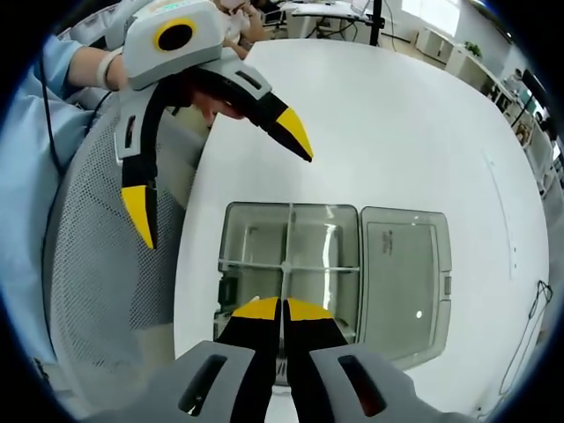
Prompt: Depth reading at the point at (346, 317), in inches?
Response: Approx. 5.7 inches

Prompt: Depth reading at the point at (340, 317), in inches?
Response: Approx. 6.2 inches

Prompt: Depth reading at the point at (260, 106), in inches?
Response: Approx. 5.1 inches

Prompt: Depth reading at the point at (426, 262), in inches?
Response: Approx. 5.7 inches

